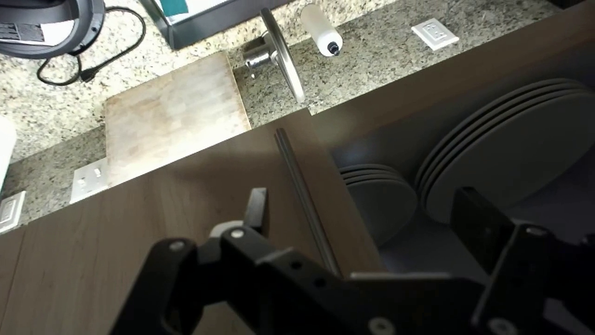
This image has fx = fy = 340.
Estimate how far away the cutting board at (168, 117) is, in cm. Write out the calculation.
Actual size: about 37.6 cm
Opposite edges: (106, 143), (237, 89)
Apparent size = sqrt((237 - 106)^2 + (143 - 89)^2) = 142 px
Distance from the camera = focal length * actual size / apparent size = 340 * 37.6 / 142 = 90.0 cm
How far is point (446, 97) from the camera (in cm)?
41.7
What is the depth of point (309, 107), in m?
0.865
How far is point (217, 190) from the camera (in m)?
0.405
